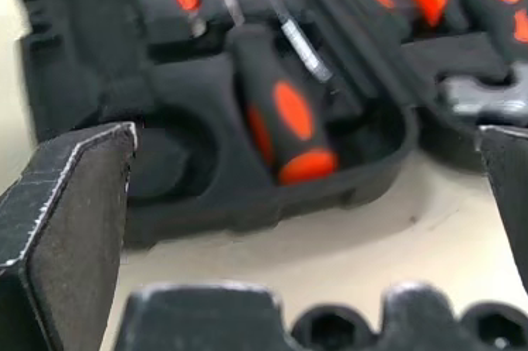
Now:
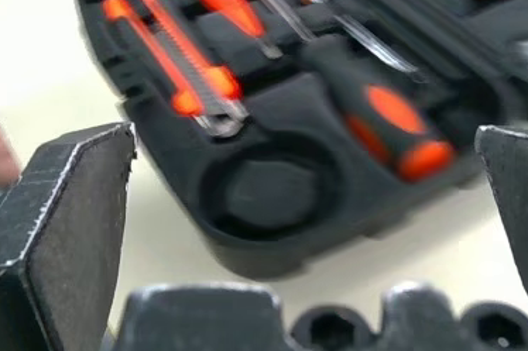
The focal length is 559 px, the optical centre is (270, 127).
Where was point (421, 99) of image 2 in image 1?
[331, 109]
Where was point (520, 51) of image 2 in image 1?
[443, 86]
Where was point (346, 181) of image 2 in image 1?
[218, 169]
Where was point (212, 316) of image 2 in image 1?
on the gripper
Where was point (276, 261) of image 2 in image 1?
hidden
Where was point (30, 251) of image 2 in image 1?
on the gripper
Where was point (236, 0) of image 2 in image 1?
out of view
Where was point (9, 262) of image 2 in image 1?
on the gripper
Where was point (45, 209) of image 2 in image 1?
on the gripper
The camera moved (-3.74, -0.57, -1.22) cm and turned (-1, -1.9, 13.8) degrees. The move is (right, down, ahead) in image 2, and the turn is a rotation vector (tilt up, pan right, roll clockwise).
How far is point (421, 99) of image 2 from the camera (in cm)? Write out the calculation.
Same point in image 1: (331, 109)
Lens distortion: small
Corrected for the turn = (331, 109) rotated by (1, 1.9, -13.8) degrees = (342, 83)
Shift in x = 342 - 421 = -79 px
Pixels from centre = 342 - 270 = 72 px
Depth = (focal length * move right - pixels from centre * move ahead) / shift = (559 * (-3.74) - 72 * (-1.22)) / (-79) = (-2090.66 - (-87.84)) / (-79) = -2002.82 / (-79) = 25.4 cm
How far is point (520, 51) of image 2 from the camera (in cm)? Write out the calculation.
Same point in image 1: (443, 86)
Lens distortion: small
Corrected for the turn = (443, 86) rotated by (1, 1.9, -13.8) degrees = (448, 33)
Shift in x = 448 - 520 = -72 px
Pixels from centre = 448 - 270 = 178 px
Depth = (focal length * move right - pixels from centre * move ahead) / shift = (559 * (-3.74) - 178 * (-1.22)) / (-72) = (-2090.66 - (-217.16)) / (-72) = -1873.5 / (-72) = 26.0 cm
